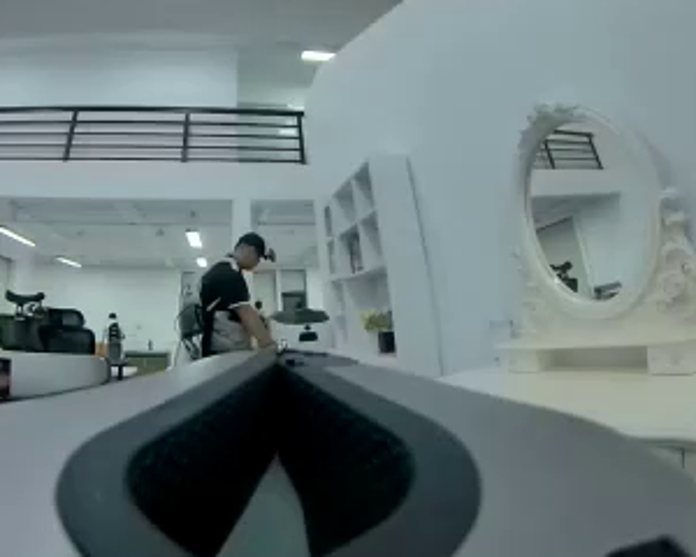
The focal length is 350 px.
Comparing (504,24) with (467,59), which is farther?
(467,59)

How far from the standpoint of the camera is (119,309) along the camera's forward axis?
6017mm

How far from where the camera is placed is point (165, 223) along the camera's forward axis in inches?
179.90

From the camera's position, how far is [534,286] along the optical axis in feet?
4.155

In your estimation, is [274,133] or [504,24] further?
[274,133]

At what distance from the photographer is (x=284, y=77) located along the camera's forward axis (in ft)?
15.360

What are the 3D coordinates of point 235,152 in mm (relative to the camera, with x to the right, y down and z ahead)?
(-1381, -1534, 3955)

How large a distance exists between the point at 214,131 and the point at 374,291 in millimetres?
3122

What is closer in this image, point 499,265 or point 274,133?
point 499,265

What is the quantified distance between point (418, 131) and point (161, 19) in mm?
4718

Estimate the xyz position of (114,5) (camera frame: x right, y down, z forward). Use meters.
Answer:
(-3.340, -3.821, 3.274)

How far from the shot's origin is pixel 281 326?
3077 mm

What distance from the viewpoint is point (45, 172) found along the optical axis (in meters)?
3.087

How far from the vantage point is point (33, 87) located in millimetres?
3111

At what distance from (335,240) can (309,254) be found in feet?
10.934

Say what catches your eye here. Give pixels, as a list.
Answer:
- dressing table [650, 400]

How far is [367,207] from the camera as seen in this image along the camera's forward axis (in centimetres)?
216.5

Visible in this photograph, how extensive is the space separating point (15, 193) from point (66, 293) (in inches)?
135.86
